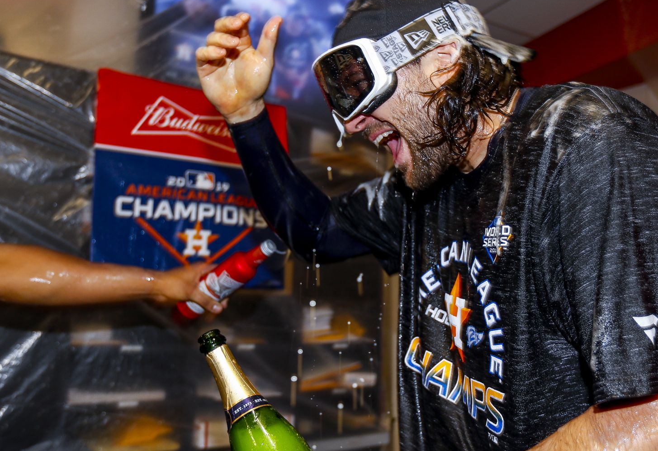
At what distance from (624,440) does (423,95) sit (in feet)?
2.11

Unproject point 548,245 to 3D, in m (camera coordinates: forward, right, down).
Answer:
(0.78, 0.31, 0.03)

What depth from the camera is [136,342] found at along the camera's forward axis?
1809 mm

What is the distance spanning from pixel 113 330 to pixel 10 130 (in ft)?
2.31

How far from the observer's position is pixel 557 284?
0.75 m

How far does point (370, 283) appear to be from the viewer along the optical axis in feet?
7.62

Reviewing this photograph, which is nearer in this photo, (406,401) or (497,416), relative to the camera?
(497,416)

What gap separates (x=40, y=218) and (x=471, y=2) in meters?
2.67

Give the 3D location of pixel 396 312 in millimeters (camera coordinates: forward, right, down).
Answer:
(2556, 311, 403)

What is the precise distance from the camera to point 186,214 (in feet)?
6.19

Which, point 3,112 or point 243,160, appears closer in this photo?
point 243,160

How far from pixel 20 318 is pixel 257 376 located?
2.70 ft

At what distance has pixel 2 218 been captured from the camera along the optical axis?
163cm

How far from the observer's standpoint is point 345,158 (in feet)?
7.51

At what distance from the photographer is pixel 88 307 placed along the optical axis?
1.73 m

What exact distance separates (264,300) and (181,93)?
810 millimetres

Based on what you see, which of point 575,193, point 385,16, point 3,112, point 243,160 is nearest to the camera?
point 575,193

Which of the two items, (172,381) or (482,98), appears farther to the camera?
(172,381)

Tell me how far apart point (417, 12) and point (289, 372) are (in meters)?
1.47

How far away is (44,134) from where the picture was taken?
5.60 feet

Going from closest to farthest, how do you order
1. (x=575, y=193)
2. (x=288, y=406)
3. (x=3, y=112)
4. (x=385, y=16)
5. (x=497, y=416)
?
(x=575, y=193) → (x=497, y=416) → (x=385, y=16) → (x=3, y=112) → (x=288, y=406)

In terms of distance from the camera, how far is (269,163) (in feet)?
4.14

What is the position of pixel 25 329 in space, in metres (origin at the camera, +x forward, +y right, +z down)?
(1.64, -0.93, 0.32)
